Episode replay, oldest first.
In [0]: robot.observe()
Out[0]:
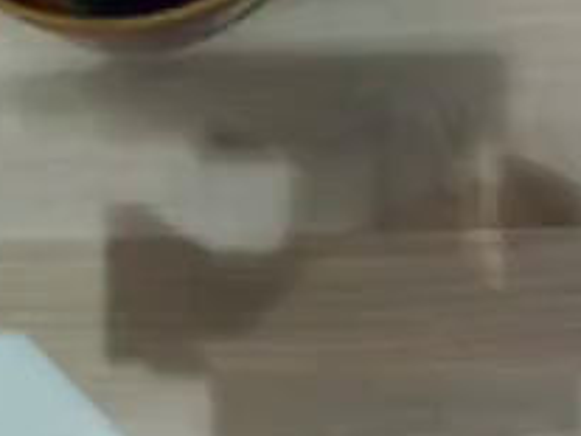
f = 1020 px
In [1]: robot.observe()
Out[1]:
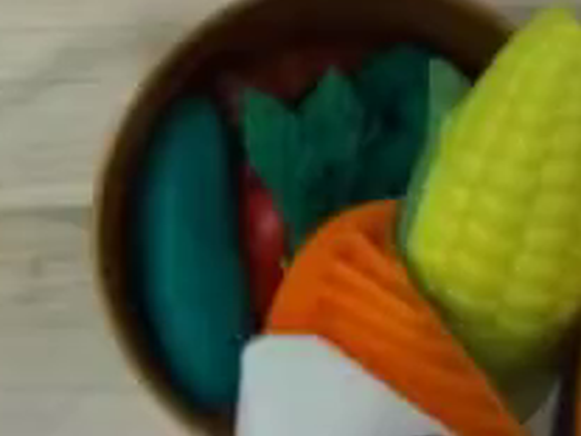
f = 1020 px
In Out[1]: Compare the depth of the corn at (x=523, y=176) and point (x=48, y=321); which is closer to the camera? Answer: corn at (x=523, y=176)
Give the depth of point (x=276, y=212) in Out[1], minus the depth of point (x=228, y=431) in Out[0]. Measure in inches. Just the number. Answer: -2.4
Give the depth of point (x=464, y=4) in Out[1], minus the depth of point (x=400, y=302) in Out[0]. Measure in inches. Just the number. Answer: -3.0
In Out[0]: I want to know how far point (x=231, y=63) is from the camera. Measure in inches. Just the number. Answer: 15.0
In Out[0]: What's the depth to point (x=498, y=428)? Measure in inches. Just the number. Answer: 14.8
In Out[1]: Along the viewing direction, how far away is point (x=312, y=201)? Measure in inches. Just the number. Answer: 12.0
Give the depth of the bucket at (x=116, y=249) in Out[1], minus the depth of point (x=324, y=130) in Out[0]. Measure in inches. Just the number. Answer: -3.2
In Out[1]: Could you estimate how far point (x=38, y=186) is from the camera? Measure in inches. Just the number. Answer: 15.4
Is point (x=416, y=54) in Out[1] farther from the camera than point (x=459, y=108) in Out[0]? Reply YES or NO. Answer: NO
